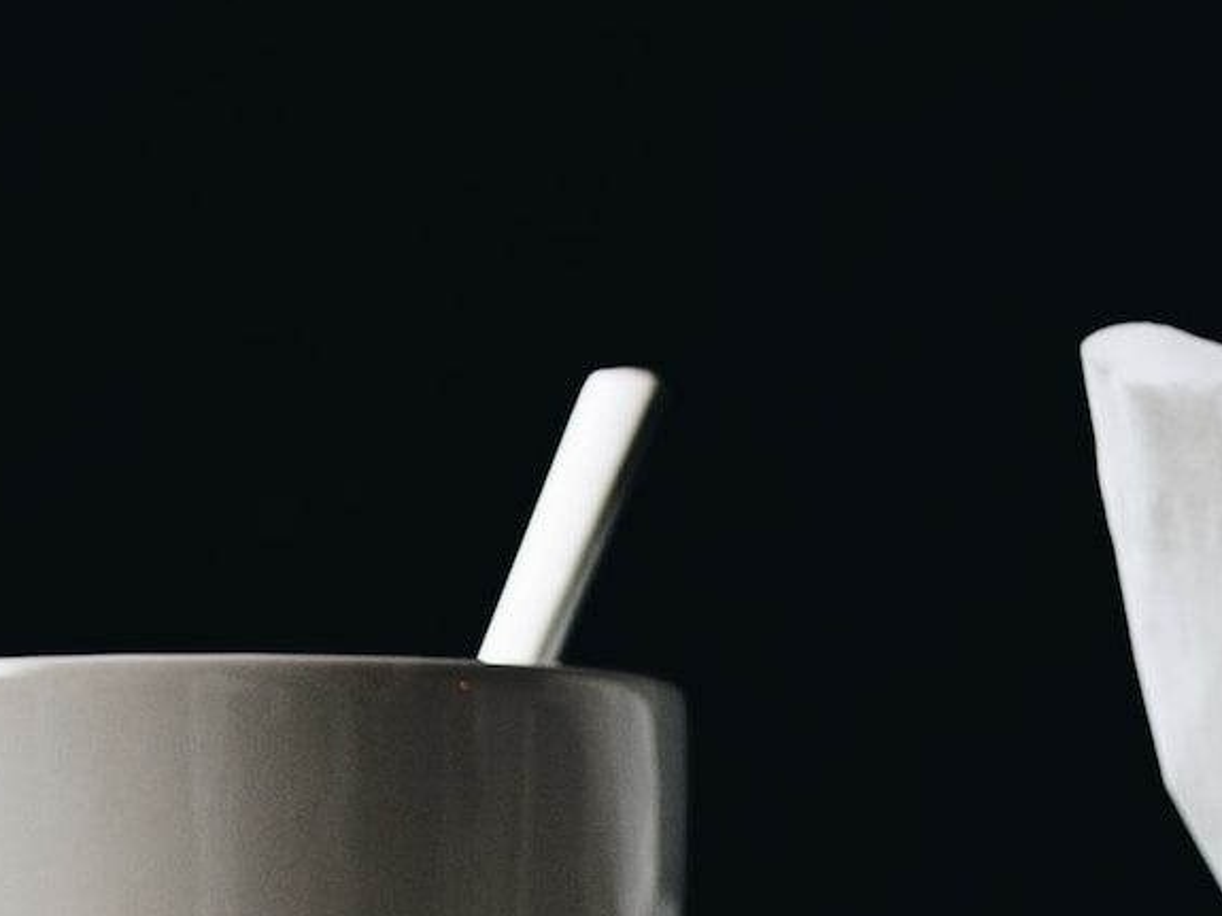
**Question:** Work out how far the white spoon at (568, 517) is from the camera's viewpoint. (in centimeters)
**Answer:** 39.0

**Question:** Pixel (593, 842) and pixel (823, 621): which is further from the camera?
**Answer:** pixel (823, 621)

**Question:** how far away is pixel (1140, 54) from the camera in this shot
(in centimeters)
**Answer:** 44.7

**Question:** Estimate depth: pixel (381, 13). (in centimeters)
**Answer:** 47.1

